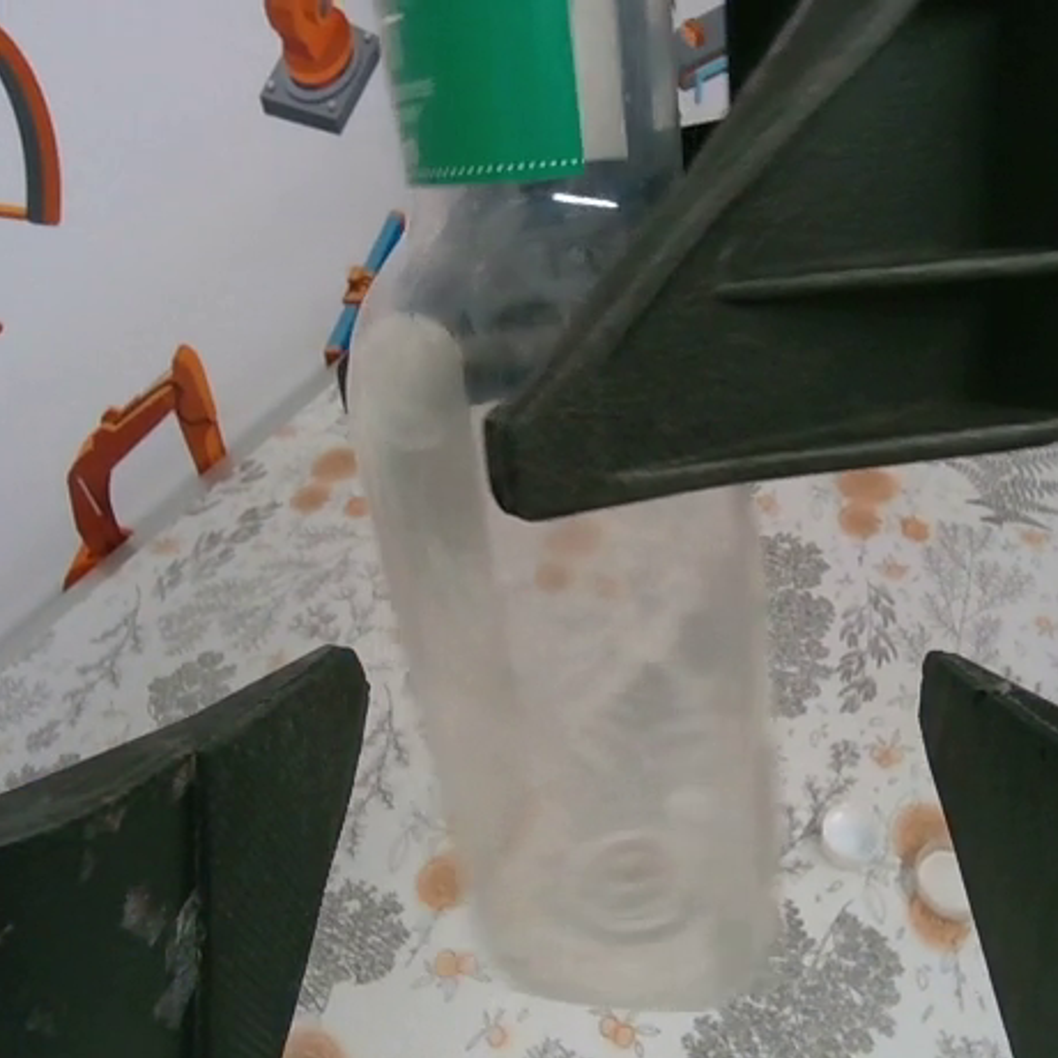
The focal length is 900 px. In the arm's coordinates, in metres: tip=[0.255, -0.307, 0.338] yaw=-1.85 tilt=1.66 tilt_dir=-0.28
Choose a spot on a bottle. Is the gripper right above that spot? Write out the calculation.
Bottle: at (585, 654)
Spot straight below the gripper: (638, 667)
Offset right in the image ≈ -0.008 m
Offset up in the image ≈ -0.009 m
Image right, in the arm's axes = (cos(yaw), sin(yaw)) = (cos(-1.85), sin(-1.85)) = (-0.276, -0.961)
Image up, in the arm's axes = (-sin(yaw), cos(yaw)) = (0.961, -0.276)
Move = offset right × image right + offset up × image up = -0.008 × (-0.276, -0.961) + (-0.009) × (0.961, -0.276) = (-0.006, 0.010) m
Target = tip + move = (0.255, -0.307) + (-0.006, 0.010) = (0.249, -0.297) m
Length of the move = √((-0.006)² + 0.010²) = 0.012 m
Lined up (within 0.02 m)? 0.012 < 0.02, so yes
